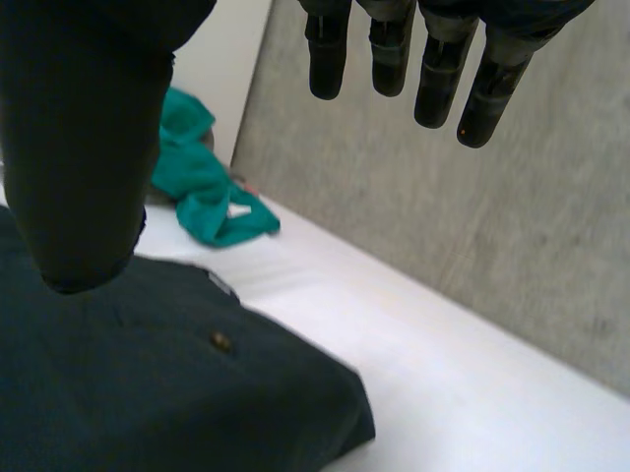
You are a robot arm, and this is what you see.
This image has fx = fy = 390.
So is the spot at (350, 176) further from the camera than 40 cm, would you say?
Yes
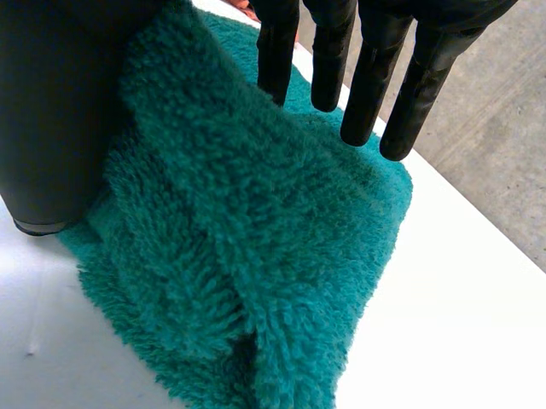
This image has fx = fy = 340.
So is the spot at (453, 75) further from the camera than 30 cm, would you say?
Yes
